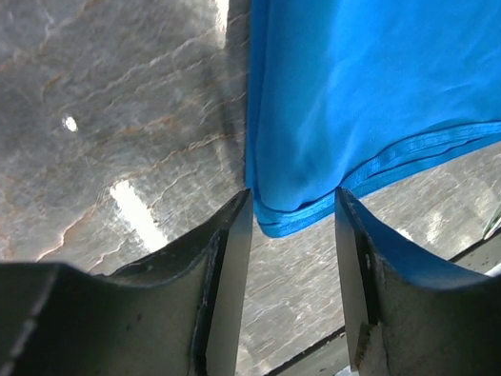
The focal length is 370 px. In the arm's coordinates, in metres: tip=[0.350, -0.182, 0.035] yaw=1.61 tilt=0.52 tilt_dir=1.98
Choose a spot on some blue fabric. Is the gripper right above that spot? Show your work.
Blue fabric: pixel (415, 44)
Where the gripper would land: (273, 170)
Error right in the picture ≈ 0.079 m
Error up in the picture ≈ 0.038 m
Picture right, in the arm's axes = (cos(yaw), sin(yaw)) = (cos(1.61), sin(1.61)) = (-0.039, 0.999)
Picture up, in the arm's axes = (-sin(yaw), cos(yaw)) = (-0.999, -0.039)
Move = error right * picture right + error up * picture up = 0.079 * (-0.039, 0.999) + 0.038 * (-0.999, -0.039) = (-0.041, 0.077) m
New position = tip + move = (0.350, -0.182) + (-0.041, 0.077) = (0.309, -0.105) m
Distance to move = sqrt((-0.041)^2 + 0.077^2) = 0.087 m
Lined up (within 0.02 m)? 0.087 >= 0.02, so no
